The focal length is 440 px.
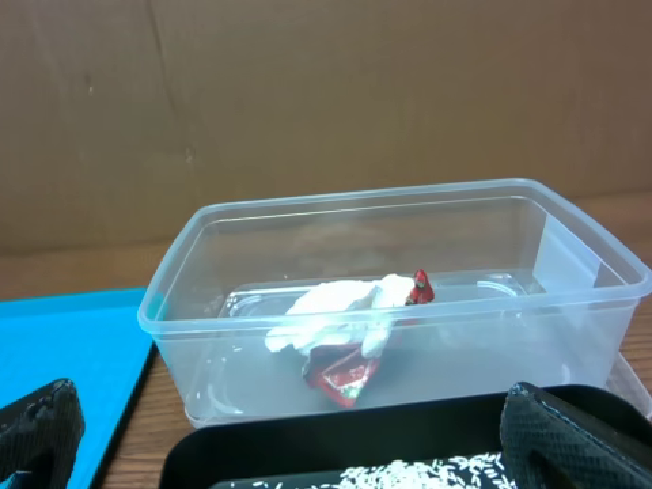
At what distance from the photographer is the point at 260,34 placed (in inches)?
20.33

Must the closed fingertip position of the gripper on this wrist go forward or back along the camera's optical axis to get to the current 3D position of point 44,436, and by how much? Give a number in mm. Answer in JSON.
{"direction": "back", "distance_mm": 17}

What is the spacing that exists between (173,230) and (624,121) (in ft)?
2.032

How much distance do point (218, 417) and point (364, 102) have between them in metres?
0.412

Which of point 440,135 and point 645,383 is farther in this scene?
point 440,135

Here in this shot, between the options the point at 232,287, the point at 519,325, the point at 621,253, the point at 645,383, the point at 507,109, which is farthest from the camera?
the point at 507,109

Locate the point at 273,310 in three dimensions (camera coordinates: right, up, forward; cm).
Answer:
(-5.3, -6.6, 44.1)

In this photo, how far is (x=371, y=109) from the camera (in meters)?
0.565

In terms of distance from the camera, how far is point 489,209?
0.422 meters

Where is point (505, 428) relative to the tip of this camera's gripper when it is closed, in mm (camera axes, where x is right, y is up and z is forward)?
(47, -5, 3)

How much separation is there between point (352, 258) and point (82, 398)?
275mm

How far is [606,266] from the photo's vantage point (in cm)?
30.7

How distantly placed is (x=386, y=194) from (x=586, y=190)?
37.0cm

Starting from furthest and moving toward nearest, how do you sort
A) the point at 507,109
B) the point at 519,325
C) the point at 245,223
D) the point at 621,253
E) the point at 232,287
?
the point at 507,109 → the point at 232,287 → the point at 245,223 → the point at 621,253 → the point at 519,325

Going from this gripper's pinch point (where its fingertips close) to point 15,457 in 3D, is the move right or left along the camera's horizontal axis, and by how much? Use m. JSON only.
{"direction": "left", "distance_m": 0.044}

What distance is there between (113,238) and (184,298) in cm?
35.5

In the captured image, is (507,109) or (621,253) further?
(507,109)

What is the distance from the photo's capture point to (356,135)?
57.9 cm

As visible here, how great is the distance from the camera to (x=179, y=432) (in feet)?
1.045

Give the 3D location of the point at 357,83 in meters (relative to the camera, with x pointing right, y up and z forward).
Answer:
(0.038, 0.199, 0.549)

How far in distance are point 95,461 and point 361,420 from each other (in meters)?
0.188

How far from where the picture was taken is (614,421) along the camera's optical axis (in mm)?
271

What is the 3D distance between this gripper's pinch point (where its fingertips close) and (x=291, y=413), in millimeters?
233

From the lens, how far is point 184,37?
20.18 inches

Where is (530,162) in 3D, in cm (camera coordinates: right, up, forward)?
(27.1, 11.0, 60.9)

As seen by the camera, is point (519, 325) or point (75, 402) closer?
point (75, 402)

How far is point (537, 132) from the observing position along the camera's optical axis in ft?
1.937
